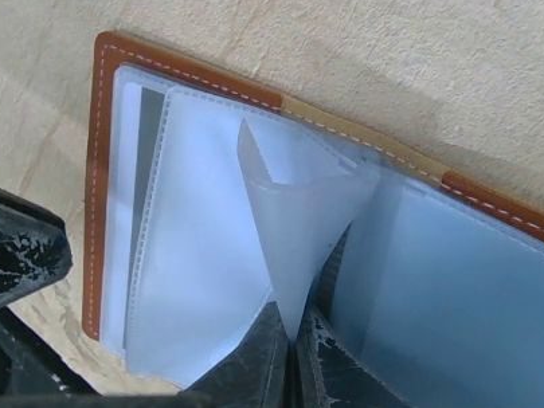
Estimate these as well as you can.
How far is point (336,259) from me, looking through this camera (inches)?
The camera is 5.3 in from point (336,259).

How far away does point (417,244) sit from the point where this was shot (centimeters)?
Roughly 12.3 cm.

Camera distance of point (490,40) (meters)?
Depth: 0.109 m.

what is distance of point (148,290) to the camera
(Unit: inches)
I'd estimate 6.7 in.

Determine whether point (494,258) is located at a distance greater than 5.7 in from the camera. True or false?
false

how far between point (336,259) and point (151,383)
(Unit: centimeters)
Around 10.0 cm.

